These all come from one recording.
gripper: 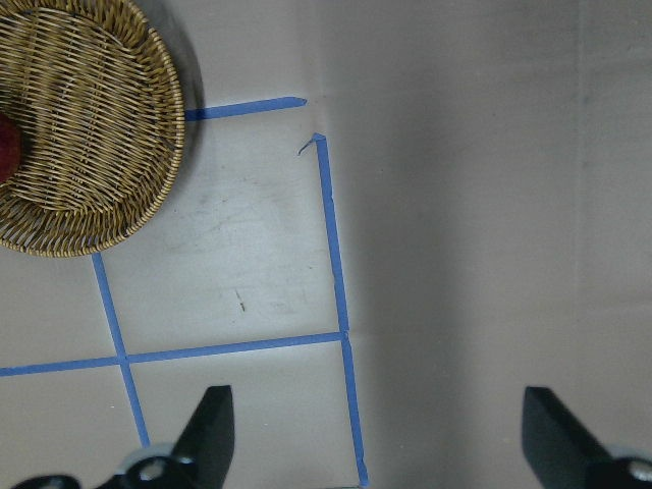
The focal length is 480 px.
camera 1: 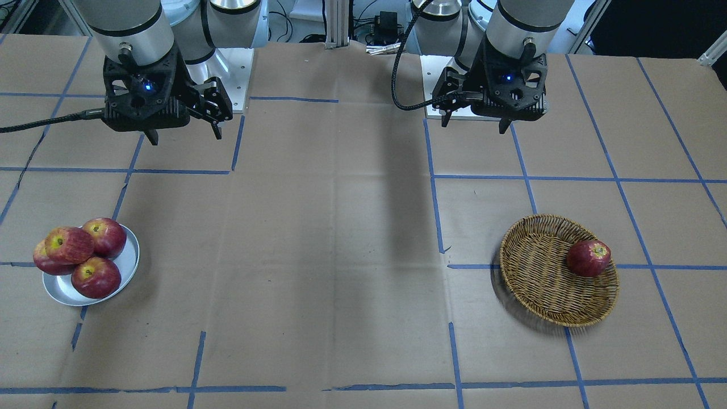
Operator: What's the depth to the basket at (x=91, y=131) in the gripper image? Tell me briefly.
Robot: The camera is 43.4 centimeters from the basket at (x=91, y=131) in the gripper image.
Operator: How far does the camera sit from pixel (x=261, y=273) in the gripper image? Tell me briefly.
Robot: It's roughly 48.0 centimeters from the lens.
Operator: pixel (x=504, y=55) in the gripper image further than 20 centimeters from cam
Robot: Yes.
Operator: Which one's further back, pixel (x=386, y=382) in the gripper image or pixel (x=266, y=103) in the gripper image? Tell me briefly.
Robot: I think pixel (x=386, y=382) in the gripper image.
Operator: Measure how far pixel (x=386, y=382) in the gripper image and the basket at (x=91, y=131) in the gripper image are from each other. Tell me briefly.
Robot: Roughly 38.5 centimeters.
